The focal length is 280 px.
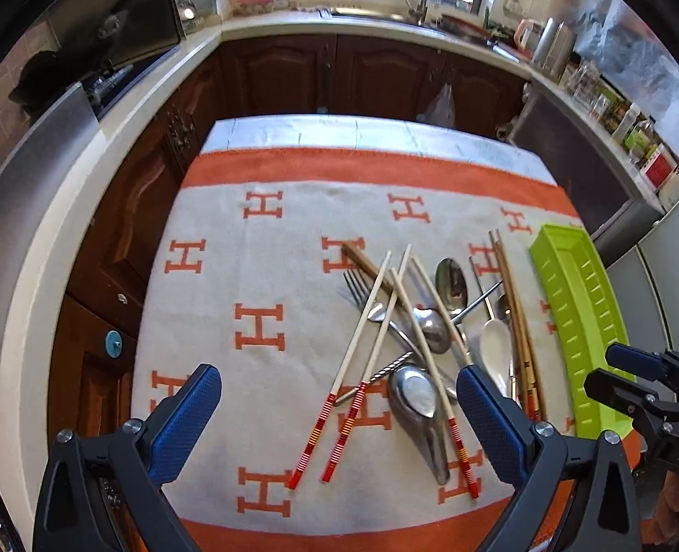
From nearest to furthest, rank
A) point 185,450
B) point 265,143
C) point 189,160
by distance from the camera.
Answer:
point 185,450 → point 265,143 → point 189,160

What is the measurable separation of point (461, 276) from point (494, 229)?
0.125 metres

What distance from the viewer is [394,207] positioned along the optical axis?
33.1cm

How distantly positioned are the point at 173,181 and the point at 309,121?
0.290 m

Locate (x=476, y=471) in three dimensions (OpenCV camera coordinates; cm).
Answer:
(12.9, 18.0, 19.2)

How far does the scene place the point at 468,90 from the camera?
78.5 cm

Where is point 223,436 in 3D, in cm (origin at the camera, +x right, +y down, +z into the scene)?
(-9.8, 13.5, 19.5)

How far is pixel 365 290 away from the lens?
27.4 centimetres

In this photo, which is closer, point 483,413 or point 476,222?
point 483,413

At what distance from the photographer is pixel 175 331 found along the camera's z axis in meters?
0.235

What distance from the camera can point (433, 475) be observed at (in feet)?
0.627

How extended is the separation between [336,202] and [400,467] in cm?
28.6

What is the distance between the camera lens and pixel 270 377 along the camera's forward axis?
0.740 feet

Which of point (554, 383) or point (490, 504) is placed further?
point (554, 383)

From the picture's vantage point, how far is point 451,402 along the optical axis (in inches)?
8.87

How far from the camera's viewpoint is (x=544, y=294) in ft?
0.961

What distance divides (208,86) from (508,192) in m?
0.770

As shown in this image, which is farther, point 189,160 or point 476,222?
point 189,160

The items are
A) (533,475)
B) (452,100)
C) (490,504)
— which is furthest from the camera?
(452,100)

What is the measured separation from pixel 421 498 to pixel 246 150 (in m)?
0.468

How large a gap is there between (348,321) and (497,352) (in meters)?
0.155

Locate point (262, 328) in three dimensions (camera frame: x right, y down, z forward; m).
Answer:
(-0.070, 0.048, 0.246)

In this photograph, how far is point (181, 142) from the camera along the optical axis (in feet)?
1.570
